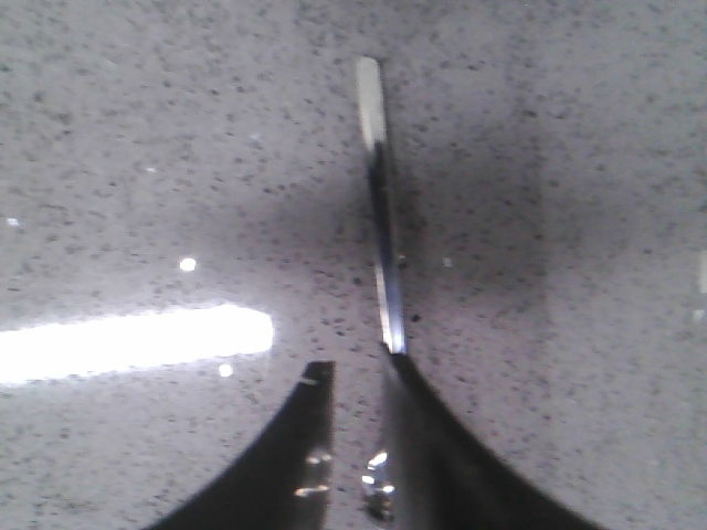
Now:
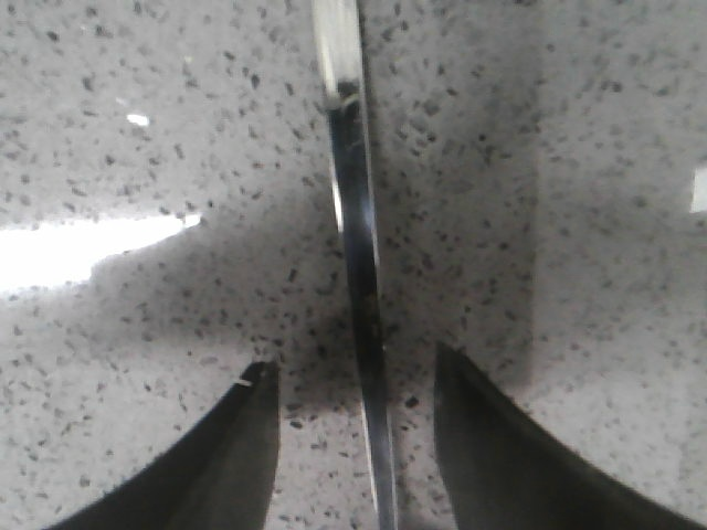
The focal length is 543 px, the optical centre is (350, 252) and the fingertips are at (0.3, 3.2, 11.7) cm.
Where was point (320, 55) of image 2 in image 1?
[364, 125]
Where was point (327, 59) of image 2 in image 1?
[368, 125]
